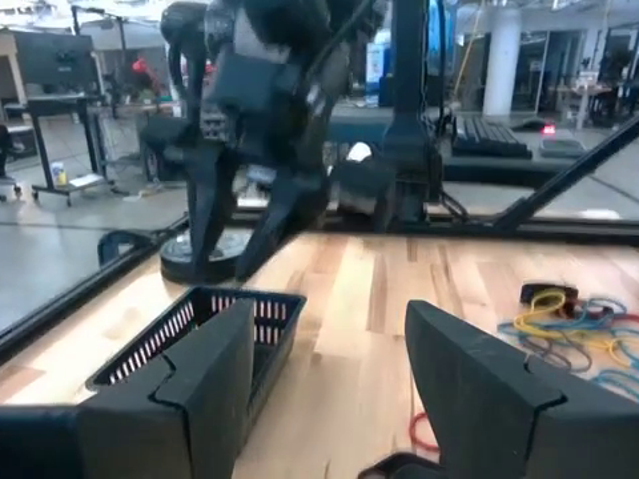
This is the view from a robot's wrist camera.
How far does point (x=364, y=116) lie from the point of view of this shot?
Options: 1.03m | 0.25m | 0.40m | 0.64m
1.03m
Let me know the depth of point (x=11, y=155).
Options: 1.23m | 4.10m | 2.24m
4.10m
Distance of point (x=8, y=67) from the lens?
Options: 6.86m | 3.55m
3.55m
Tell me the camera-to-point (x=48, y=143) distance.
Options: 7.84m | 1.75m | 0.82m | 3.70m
3.70m
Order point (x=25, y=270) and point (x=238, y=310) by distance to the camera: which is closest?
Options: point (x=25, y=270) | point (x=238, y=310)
point (x=238, y=310)
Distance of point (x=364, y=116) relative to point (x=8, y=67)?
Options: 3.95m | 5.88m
3.95m
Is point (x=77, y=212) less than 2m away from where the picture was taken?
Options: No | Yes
No
